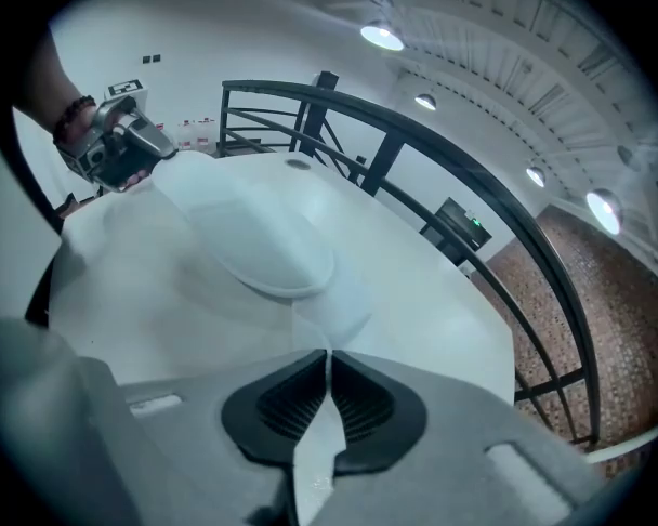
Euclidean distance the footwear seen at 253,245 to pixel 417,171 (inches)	212
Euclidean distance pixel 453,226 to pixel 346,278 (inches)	222
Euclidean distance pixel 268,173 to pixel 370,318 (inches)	13
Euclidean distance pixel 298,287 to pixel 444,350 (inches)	8
